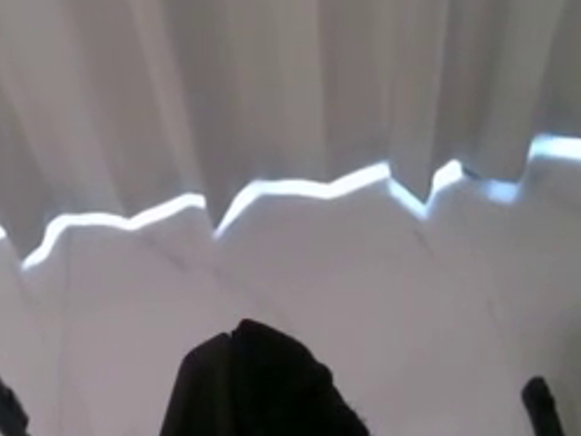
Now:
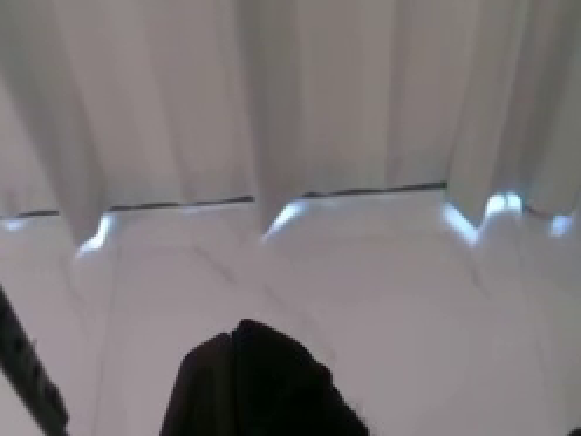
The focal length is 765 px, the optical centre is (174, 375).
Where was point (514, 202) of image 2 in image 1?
[458, 170]
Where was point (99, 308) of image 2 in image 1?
[54, 308]
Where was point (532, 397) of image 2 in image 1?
[488, 352]
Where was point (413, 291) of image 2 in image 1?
[363, 260]
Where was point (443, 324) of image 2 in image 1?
[395, 289]
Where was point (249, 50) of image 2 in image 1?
[174, 36]
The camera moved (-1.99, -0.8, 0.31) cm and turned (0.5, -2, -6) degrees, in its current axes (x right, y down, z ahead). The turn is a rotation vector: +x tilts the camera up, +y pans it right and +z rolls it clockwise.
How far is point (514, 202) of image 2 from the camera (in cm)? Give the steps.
Same point in image 1: (458, 170)
Lens distortion: small
Corrected for the turn = (458, 170) rotated by (-0.5, 2, 6) degrees = (508, 207)
Disparity in x = 508 - 514 = -6 px, too small to triangulate
Depth: about 149.8 cm
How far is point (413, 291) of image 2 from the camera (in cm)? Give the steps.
Same point in image 1: (363, 260)
Lens distortion: small
Corrected for the turn = (363, 260) rotated by (-0.5, 2, 6) degrees = (402, 288)
Disparity in x = 402 - 413 = -11 px
Pixels from centre = 402 - 174 = 228 px
Depth = (focal length * move right - pixels from centre * move ahead) / disparity = (765 * (-1.99) - 228 * 0.31) / (-11) = (-1522.35 - 70.68) / (-11) = -1593.03 / (-11) = 144.8 cm
